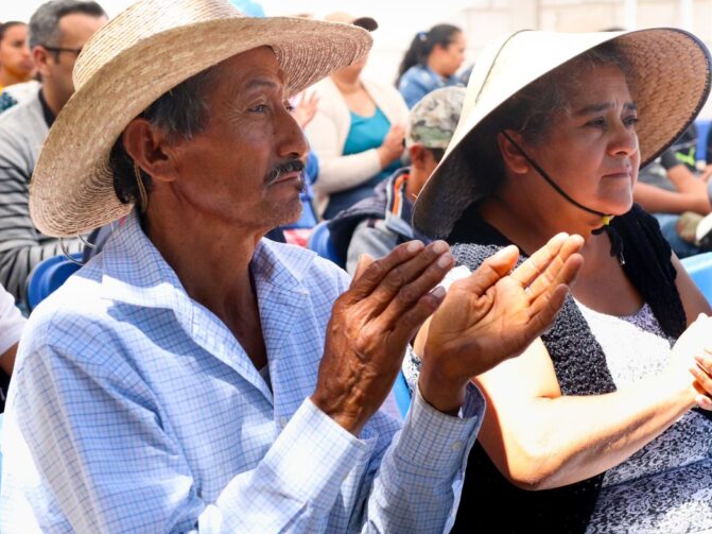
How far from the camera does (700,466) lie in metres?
2.09

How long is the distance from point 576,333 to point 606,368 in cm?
9

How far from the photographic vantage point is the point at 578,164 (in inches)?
85.1

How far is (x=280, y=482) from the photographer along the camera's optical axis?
4.73ft

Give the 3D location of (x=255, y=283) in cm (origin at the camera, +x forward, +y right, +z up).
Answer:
(184, -17, -3)

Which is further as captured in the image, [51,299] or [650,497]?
[650,497]

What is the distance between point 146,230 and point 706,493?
1.14m

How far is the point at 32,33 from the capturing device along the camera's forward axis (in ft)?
14.8

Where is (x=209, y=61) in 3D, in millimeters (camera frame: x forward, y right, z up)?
(1687, -224, 315)

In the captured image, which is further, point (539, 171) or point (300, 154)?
point (539, 171)

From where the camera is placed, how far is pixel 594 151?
2.16 meters

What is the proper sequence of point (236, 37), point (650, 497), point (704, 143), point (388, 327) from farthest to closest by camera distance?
point (704, 143), point (650, 497), point (236, 37), point (388, 327)

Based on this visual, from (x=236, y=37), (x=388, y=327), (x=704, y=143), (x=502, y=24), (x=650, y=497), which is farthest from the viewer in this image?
(x=502, y=24)

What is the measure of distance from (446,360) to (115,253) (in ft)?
1.83

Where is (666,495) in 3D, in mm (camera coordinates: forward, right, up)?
(2020, 581, -427)

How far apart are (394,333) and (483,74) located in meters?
1.02

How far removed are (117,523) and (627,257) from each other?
1286 mm

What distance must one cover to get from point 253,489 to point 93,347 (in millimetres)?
301

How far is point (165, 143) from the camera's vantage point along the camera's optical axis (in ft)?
5.74

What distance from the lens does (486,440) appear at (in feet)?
6.26

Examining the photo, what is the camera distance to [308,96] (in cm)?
555

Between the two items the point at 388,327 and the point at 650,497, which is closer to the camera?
the point at 388,327

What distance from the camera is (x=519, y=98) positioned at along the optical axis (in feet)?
7.24
